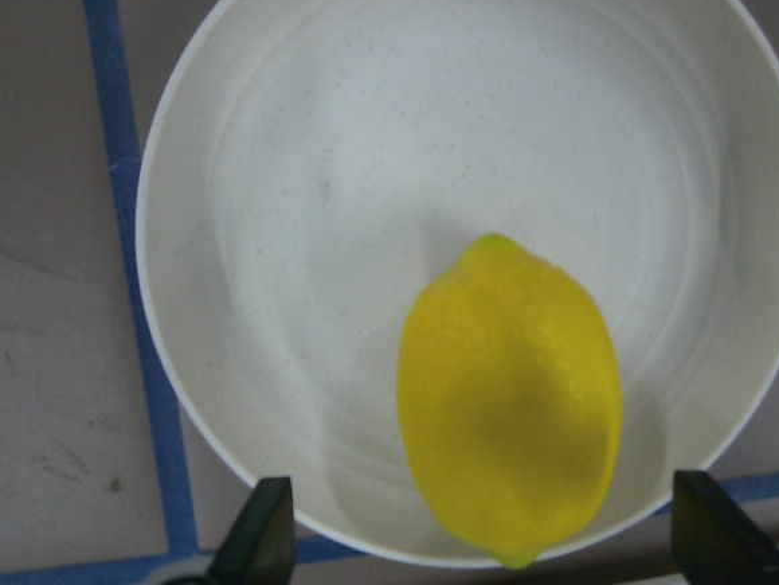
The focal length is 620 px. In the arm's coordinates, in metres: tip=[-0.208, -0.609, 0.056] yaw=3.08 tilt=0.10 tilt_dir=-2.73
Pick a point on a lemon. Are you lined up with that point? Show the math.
Lemon: pixel (511, 396)
Going straight down, the gripper lands at: (478, 487)
Gap right in the picture ≈ 0.008 m
Gap up in the picture ≈ 0.025 m
Picture right, in the arm's axes = (cos(yaw), sin(yaw)) = (cos(3.08), sin(3.08)) = (-0.998, 0.062)
Picture up, in the arm's axes = (-sin(yaw), cos(yaw)) = (-0.062, -0.998)
Move = gap right × picture right + gap up × picture up = 0.008 × (-0.998, 0.062) + 0.025 × (-0.062, -0.998) = (-0.010, -0.024) m
Target = tip + move = (-0.208, -0.609) + (-0.010, -0.024) = (-0.218, -0.633) m
Distance to move = √((-0.010)² + (-0.024)²) = 0.026 m
Lined up (within 0.02 m)? 0.026 ≥ 0.02, so no
